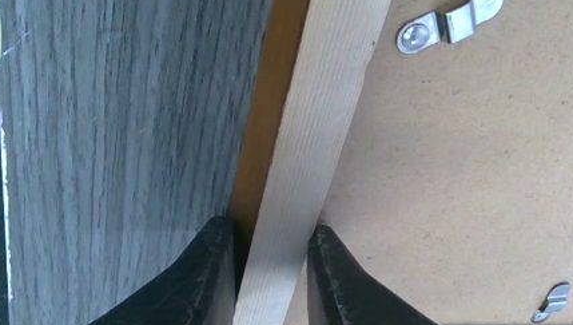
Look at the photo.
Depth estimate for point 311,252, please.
12.8cm.

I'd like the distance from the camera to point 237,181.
14.3cm.

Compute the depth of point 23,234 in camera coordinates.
13.7cm.

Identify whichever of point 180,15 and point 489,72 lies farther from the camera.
Point 489,72.

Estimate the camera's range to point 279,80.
11.6cm.

